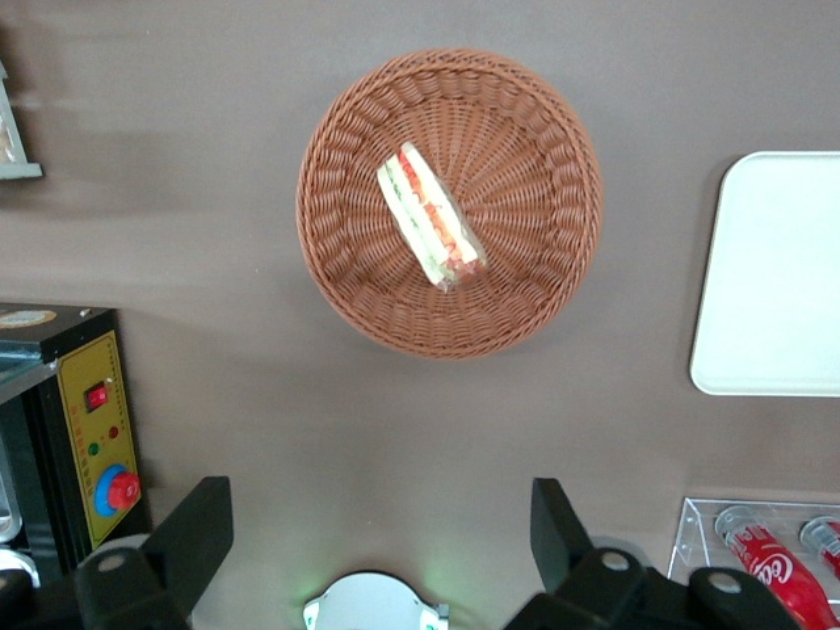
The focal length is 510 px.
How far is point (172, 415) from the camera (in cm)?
63.1
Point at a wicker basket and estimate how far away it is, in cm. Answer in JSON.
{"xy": [496, 134], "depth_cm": 50.5}
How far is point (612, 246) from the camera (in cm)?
54.3
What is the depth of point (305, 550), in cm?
68.7
